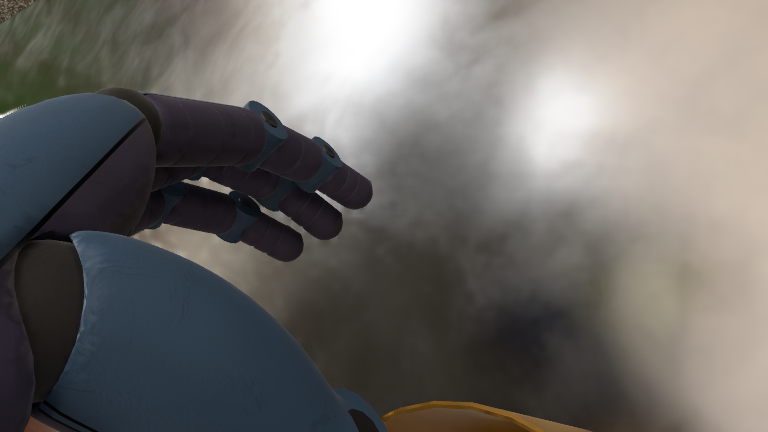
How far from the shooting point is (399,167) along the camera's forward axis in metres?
0.31

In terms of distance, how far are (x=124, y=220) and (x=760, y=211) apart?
0.20 m

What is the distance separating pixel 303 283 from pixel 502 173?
12.7 cm

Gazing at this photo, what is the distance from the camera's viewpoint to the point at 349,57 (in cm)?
36.9

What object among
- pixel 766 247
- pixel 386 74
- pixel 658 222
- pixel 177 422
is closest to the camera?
pixel 177 422

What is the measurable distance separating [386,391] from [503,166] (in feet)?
0.38

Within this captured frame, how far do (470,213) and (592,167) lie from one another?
57 mm

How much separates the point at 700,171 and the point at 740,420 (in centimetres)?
8.5

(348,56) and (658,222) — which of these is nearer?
(658,222)

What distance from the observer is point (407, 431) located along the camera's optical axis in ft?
0.60

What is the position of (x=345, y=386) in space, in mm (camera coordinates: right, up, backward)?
(-18, -81, -288)

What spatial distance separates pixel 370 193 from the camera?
22.4 cm

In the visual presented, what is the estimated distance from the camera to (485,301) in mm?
255

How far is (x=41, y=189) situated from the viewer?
8.7 cm

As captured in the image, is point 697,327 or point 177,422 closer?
point 177,422

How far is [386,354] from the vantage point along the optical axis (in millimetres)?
279

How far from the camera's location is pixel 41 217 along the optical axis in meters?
0.09

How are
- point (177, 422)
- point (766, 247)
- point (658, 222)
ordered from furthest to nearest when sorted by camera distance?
1. point (658, 222)
2. point (766, 247)
3. point (177, 422)

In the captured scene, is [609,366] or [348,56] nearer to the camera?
[609,366]

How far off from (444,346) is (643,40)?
0.499 ft

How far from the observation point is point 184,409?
0.275 ft

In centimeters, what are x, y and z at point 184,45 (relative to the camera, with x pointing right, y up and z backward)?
(-17.2, 14.7, -52.2)

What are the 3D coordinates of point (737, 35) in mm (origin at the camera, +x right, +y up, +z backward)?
(131, 67, -224)
